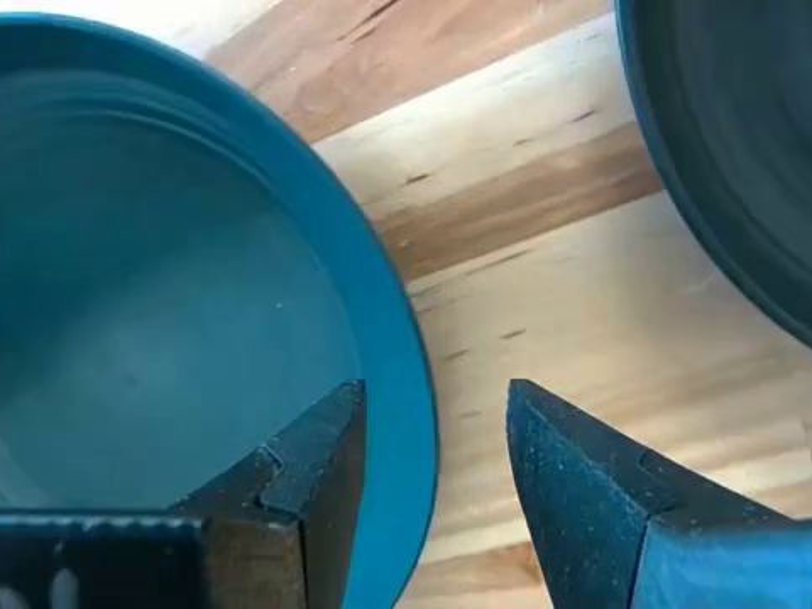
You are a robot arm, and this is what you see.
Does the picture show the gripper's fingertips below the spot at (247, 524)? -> no
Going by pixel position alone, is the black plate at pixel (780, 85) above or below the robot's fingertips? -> above
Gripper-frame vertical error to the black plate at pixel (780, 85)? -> up by 0.061 m
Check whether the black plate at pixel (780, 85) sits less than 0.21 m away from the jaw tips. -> yes
